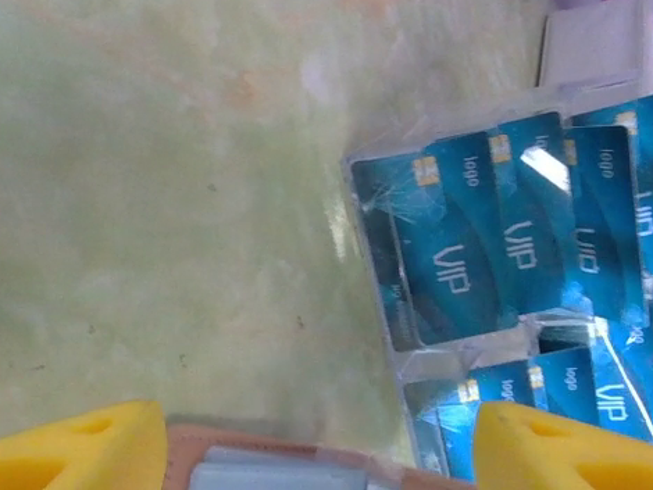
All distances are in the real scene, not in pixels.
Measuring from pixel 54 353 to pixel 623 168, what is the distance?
200 mm

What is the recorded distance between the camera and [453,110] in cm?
32.3

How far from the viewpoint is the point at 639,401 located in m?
0.257

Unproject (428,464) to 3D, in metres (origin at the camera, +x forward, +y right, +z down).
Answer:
(0.258, 0.047, 0.102)

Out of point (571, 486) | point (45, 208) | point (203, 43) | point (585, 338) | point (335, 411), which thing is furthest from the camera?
point (585, 338)

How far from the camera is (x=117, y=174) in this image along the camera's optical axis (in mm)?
128

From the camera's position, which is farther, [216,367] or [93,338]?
[216,367]

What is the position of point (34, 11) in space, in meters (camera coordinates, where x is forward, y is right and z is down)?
(0.111, -0.062, -0.049)

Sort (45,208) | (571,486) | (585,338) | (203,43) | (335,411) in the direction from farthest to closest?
(585,338), (335,411), (203,43), (45,208), (571,486)

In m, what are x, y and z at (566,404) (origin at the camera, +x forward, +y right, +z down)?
(0.256, 0.110, 0.074)

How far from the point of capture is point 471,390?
0.244 m

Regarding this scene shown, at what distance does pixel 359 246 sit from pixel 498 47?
0.882 feet

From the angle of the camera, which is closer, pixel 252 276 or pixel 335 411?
pixel 252 276

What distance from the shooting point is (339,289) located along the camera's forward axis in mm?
209

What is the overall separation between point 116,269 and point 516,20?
0.444m

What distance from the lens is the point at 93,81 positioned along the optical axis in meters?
0.123

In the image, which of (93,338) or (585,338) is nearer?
(93,338)

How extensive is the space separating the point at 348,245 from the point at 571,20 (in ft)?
1.540

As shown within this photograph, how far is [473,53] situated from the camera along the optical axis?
359mm

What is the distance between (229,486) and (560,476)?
0.099 meters

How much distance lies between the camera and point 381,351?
0.236m

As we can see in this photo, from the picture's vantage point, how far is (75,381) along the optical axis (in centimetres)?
11.8

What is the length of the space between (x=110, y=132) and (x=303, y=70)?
8.8cm
